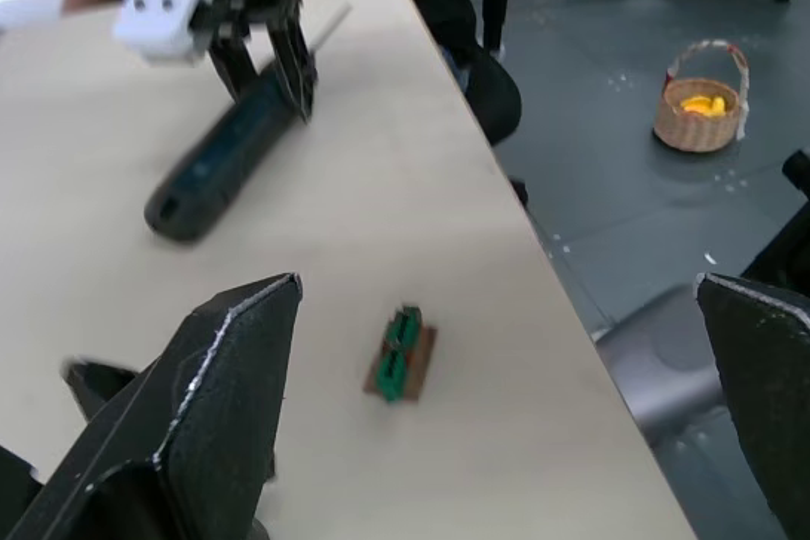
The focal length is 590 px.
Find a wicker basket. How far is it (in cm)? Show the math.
Location: (683, 131)
Edges: (662, 93), (746, 98)
Apparent size = √((746 − 662)² + (98 − 93)²) = 84 px
True size ≈ 17.8 cm
Depth = focal length × true size / apparent size = 590 × 17.8 / 84 = 125.0 cm
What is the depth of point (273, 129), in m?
0.387
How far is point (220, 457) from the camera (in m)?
0.068
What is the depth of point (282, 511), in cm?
24.2
